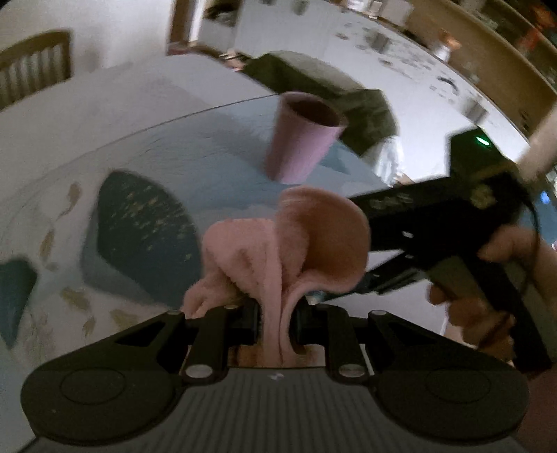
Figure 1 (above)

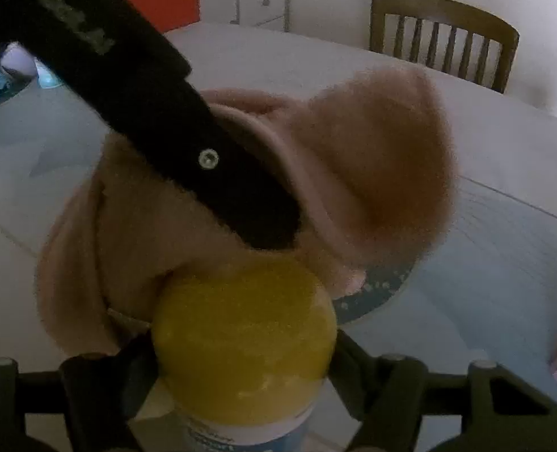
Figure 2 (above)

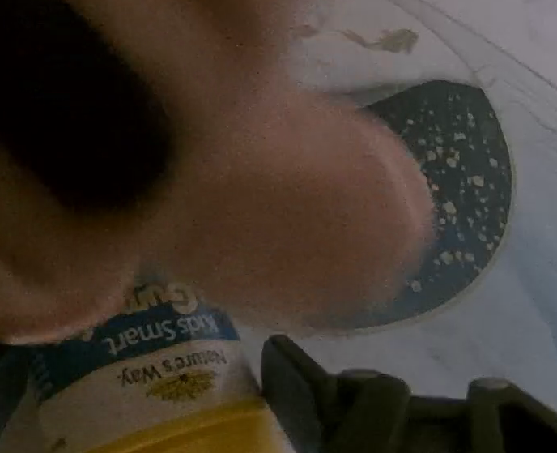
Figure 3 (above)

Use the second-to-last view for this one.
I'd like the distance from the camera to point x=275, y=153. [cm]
Depth: 11.5 cm.
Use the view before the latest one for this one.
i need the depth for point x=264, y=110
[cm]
Point x=264, y=110 sits about 12.4 cm away.
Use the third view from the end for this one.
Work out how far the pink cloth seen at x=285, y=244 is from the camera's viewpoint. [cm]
Estimated at 12.3 cm.
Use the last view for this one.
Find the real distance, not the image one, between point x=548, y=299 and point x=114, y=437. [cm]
That's roughly 23.1 cm.
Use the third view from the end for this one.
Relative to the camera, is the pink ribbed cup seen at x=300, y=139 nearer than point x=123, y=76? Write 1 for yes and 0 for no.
1
